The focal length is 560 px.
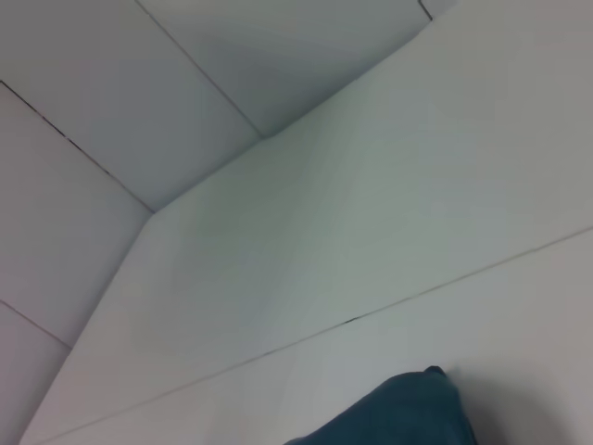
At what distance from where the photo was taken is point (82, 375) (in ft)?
3.078

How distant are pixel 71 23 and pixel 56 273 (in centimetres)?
47.8

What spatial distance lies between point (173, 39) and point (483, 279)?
0.765 meters

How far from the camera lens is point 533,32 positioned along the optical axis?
664mm

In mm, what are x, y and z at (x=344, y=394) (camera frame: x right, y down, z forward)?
(36, 142, 472)

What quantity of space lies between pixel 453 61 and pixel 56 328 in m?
0.865

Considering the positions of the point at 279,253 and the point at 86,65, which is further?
the point at 86,65

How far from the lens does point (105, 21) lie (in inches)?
39.78

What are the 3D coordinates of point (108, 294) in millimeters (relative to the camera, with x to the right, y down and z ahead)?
(-393, 141, 1152)

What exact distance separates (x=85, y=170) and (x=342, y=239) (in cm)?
80.9

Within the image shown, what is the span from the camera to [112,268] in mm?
1229

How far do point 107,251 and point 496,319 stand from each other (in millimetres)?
994

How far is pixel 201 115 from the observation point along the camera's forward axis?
110.3 cm

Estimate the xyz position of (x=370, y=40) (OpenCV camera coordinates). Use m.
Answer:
(0.112, -0.302, 0.924)

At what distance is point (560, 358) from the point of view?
358mm

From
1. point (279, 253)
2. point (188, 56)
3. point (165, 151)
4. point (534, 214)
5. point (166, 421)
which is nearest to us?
point (534, 214)

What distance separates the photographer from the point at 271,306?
2.143 ft

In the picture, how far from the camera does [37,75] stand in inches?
44.50

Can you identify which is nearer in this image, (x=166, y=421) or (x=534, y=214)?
(x=534, y=214)

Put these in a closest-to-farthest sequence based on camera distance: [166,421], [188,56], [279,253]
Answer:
[166,421] → [279,253] → [188,56]

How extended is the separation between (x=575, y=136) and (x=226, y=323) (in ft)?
1.454

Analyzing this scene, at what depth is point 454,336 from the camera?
430 mm
